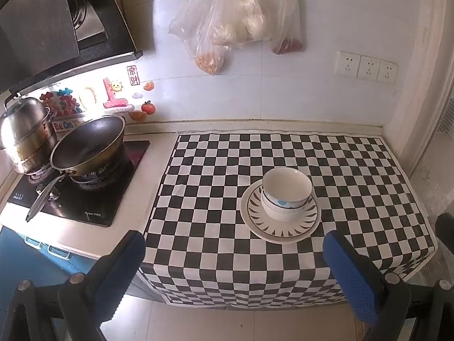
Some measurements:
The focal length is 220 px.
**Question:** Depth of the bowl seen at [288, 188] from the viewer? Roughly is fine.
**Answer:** ~0.51m

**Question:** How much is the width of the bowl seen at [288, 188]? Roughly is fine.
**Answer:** ~0.12m

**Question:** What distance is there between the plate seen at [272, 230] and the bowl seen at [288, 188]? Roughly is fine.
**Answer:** ~0.11m

